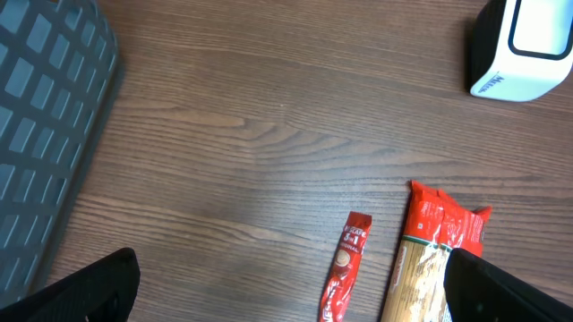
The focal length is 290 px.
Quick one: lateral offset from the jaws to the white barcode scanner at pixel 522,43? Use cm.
right by 26.0
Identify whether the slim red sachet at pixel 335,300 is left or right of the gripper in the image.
right
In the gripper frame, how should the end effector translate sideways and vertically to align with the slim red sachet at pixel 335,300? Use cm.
right by 5.0, down by 19.3
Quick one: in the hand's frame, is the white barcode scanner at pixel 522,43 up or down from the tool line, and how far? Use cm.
up by 5.0
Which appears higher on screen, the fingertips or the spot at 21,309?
the fingertips
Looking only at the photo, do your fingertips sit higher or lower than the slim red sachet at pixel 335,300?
higher
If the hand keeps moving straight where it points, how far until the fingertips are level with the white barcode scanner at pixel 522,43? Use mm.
276
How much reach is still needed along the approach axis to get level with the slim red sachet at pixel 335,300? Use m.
0.139
